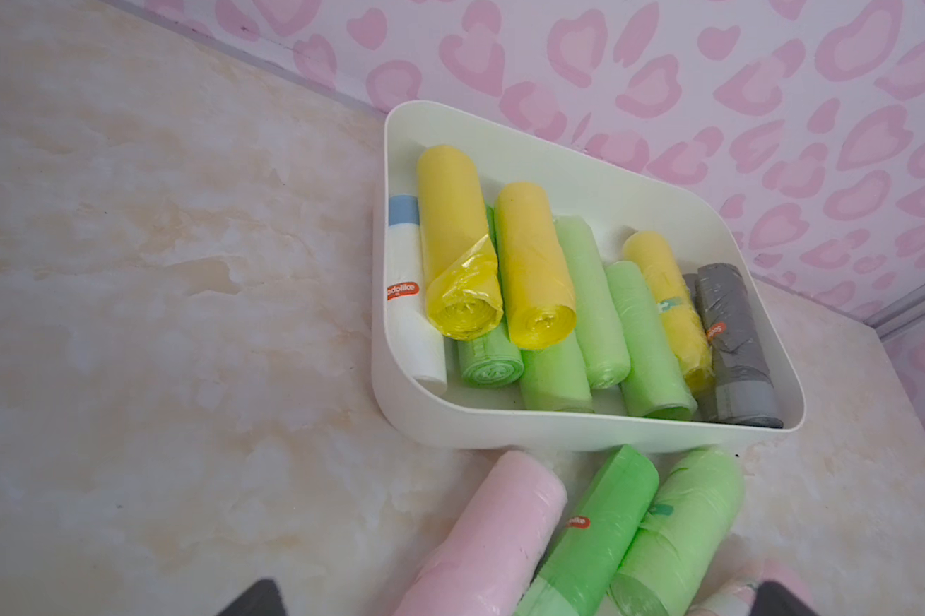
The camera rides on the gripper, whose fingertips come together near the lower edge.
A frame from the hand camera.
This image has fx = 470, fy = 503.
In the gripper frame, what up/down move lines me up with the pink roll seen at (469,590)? down: 13.0 cm
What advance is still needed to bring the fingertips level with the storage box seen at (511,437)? 17.9 cm
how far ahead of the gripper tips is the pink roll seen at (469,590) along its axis 10.0 cm
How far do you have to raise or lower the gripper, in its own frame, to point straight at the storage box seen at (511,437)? down: 10.1 cm
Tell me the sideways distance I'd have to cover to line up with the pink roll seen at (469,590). left: 2.4 cm
